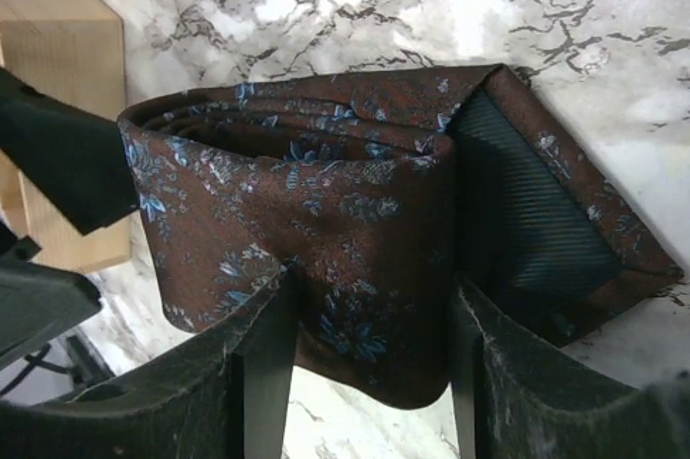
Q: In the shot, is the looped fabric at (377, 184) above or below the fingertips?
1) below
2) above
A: 2) above
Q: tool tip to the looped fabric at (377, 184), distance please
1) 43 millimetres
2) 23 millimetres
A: 1) 43 millimetres
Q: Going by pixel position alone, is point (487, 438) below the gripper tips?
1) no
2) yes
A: 2) yes
